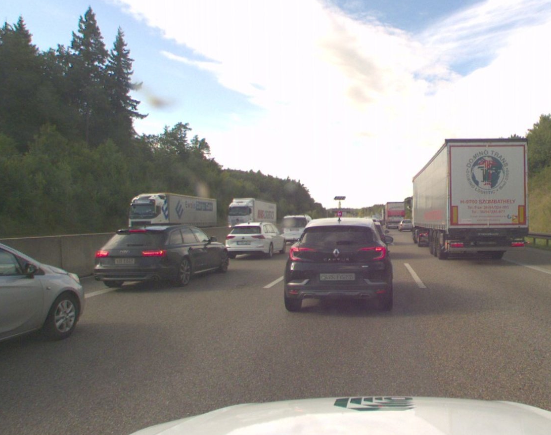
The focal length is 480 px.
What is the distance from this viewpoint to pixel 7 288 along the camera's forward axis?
6065 millimetres

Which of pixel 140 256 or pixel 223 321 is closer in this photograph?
pixel 223 321

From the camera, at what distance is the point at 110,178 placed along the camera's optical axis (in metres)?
61.6

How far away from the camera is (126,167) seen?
71251 mm

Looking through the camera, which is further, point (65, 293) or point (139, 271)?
point (139, 271)

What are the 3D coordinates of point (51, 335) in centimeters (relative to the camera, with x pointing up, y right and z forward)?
(-150, -277, 686)

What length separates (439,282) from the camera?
1078 centimetres

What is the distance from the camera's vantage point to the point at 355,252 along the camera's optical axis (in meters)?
7.28

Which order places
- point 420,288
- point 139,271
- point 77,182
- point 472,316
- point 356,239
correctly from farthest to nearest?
point 77,182, point 139,271, point 420,288, point 356,239, point 472,316

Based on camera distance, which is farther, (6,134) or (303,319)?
(6,134)

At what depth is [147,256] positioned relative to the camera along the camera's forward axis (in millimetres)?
11170

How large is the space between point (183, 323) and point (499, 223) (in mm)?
10509

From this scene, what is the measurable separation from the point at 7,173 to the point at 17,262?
45749 mm

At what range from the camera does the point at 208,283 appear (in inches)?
481

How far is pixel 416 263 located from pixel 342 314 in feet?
29.9

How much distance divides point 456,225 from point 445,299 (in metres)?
6.38

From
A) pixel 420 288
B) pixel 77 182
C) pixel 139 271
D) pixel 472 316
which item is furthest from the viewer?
pixel 77 182

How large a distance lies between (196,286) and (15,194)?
128 feet

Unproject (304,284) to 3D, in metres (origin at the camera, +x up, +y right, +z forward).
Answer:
(-1.04, 0.51, 7.49)

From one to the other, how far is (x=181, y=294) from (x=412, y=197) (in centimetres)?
2224

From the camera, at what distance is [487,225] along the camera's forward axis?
13.9 meters

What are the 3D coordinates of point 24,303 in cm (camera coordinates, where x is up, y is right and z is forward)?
(-99, -279, 623)

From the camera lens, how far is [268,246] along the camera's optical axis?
63.5 feet
